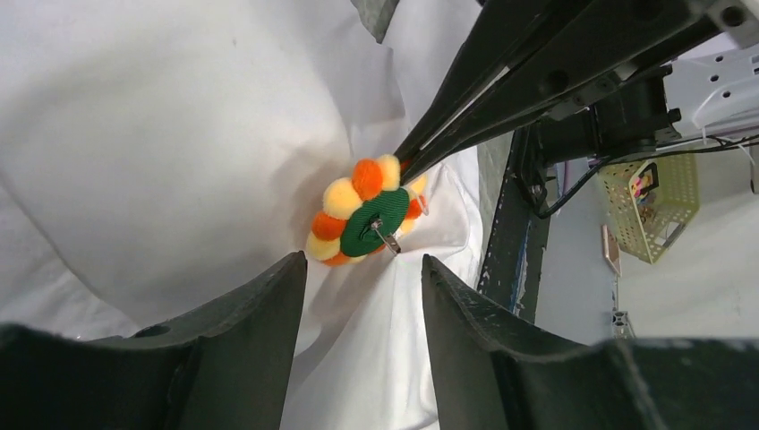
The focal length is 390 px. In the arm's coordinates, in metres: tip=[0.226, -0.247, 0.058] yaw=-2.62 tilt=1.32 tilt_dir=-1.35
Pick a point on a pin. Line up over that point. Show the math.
Pin: at (388, 239)
Spot straight below the gripper: (290, 274)
Gap right in the picture ≈ 0.041 m
Gap up in the picture ≈ 0.019 m
Picture right, in the arm's axes = (cos(yaw), sin(yaw)) = (cos(-2.62), sin(-2.62)) = (-0.867, -0.498)
Picture up, in the arm's axes = (-sin(yaw), cos(yaw)) = (0.498, -0.867)
Move = gap right * picture right + gap up * picture up = 0.041 * (-0.867, -0.498) + 0.019 * (0.498, -0.867) = (-0.026, -0.037) m
New position = tip + move = (0.226, -0.247) + (-0.026, -0.037) = (0.200, -0.284) m
Length of the move = sqrt((-0.026)^2 + (-0.037)^2) = 0.045 m
Lined up already (within 0.02 m)? 0.045 >= 0.02, so no
